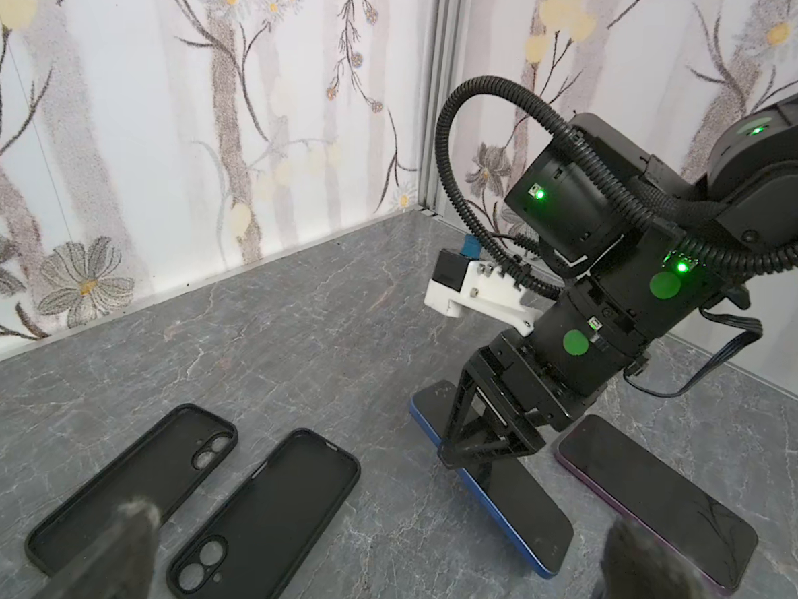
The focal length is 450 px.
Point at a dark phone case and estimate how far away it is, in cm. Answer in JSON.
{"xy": [271, 521], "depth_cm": 34.9}
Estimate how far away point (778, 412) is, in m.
0.476
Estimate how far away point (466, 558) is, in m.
0.335
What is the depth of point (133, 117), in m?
0.520
